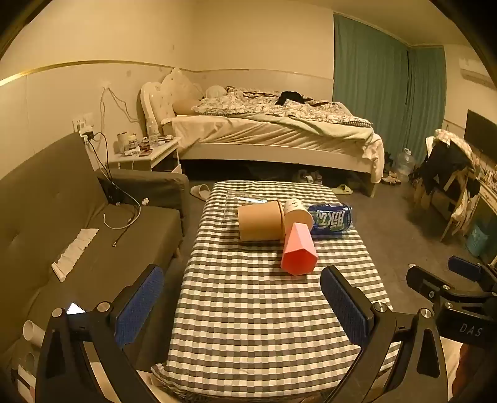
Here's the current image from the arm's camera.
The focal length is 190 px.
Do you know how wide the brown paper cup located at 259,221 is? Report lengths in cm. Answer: 8.4 cm
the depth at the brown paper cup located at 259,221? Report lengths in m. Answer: 0.364 m
